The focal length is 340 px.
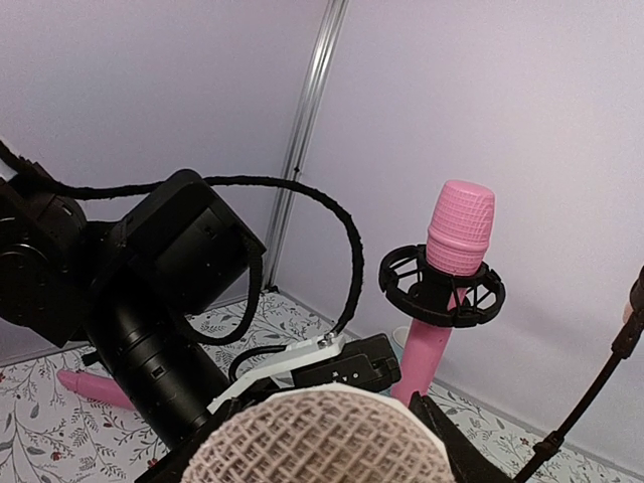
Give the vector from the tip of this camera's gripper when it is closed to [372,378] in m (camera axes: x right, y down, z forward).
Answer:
(0.022, 0.013, 0.057)

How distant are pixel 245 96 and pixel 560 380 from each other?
0.781 meters

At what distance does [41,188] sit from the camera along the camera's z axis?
0.465 ft

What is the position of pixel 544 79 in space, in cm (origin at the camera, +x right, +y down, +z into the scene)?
(37.4, -26.9, 45.2)

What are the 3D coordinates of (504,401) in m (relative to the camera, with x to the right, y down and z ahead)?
(0.345, 0.308, 0.539)

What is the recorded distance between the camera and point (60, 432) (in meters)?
0.271

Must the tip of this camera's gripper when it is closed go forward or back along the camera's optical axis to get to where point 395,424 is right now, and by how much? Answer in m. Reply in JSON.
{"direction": "back", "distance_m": 0.026}

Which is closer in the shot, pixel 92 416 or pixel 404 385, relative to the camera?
pixel 404 385

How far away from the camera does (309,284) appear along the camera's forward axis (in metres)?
0.774

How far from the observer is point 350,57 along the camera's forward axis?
657mm

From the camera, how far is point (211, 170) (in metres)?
0.598

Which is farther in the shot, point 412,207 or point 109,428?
point 412,207

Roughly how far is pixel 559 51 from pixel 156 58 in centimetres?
65.4

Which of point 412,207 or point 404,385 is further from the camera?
point 412,207

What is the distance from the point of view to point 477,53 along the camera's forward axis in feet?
1.676

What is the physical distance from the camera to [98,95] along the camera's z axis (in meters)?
0.377

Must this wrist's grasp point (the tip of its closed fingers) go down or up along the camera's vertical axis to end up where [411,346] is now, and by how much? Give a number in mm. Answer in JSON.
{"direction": "down", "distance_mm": 33}

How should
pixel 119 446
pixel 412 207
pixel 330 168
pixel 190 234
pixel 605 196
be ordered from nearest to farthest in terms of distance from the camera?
pixel 190 234, pixel 119 446, pixel 605 196, pixel 412 207, pixel 330 168

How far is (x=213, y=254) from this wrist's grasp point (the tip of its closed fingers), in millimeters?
108

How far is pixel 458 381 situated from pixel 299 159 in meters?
0.573

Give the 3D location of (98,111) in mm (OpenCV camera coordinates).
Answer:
(-316, -180, 387)

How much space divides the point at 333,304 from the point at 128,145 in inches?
20.33

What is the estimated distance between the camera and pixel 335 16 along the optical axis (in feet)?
2.122

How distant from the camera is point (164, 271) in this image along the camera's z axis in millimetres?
164

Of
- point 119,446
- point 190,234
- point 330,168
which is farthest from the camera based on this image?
point 330,168

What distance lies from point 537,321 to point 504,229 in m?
0.172

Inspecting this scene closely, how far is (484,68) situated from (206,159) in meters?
0.523
